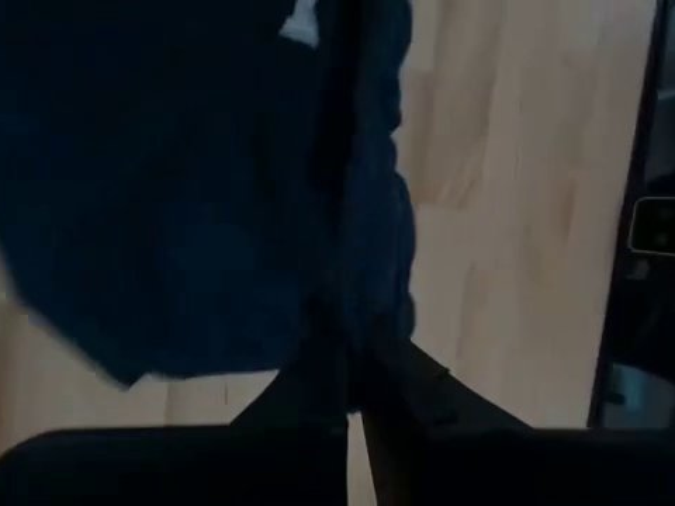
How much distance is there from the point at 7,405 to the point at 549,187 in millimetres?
360

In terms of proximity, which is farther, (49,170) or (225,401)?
(225,401)

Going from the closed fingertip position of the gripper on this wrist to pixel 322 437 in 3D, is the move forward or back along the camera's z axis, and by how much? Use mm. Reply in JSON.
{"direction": "back", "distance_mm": 74}

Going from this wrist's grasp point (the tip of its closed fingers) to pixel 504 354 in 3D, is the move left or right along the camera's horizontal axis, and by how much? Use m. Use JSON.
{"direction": "right", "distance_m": 0.116}

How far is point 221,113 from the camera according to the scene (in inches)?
8.65

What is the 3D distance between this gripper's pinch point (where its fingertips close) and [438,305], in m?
0.209

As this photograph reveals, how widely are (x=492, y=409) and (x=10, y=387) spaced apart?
0.234 meters

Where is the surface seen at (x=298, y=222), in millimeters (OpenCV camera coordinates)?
(-20, -15, 231)

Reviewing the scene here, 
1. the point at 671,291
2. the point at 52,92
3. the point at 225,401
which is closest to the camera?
the point at 52,92

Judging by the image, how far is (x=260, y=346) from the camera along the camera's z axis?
0.242 meters

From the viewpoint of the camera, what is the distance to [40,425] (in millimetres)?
216

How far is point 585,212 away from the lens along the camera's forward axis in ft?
1.176

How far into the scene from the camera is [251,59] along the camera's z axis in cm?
22.1

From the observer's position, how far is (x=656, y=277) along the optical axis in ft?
1.196

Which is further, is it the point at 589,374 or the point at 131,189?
the point at 589,374

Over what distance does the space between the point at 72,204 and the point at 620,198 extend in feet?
1.282

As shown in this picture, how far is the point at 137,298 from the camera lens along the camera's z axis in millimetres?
219

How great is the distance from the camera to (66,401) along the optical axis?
0.220 m

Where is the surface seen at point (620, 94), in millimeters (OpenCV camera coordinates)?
(222, -124, 362)

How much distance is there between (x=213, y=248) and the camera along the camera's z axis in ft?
0.739

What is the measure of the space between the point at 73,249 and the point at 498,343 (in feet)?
0.921

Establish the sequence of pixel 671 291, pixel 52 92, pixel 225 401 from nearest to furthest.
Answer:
1. pixel 52 92
2. pixel 225 401
3. pixel 671 291

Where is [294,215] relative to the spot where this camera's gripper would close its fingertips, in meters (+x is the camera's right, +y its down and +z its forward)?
(-0.029, -0.039, 0.121)

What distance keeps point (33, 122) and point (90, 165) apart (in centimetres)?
2.8

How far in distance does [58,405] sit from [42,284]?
2.46 inches

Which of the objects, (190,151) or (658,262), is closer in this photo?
(190,151)

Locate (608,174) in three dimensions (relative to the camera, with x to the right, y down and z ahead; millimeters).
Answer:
(214, -62, 365)
